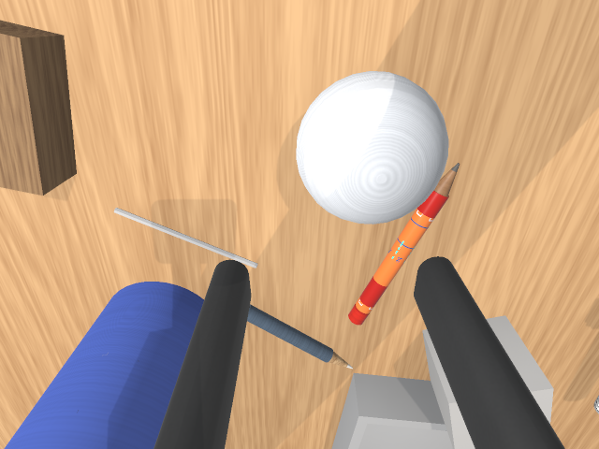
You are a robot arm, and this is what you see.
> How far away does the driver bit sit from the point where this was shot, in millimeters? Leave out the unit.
192
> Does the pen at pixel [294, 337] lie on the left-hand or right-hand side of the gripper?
left
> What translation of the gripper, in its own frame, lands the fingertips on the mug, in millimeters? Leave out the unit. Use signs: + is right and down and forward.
-91, 50, -2
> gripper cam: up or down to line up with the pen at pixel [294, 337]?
down
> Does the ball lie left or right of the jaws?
right
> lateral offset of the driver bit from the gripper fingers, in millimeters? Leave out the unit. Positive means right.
-73
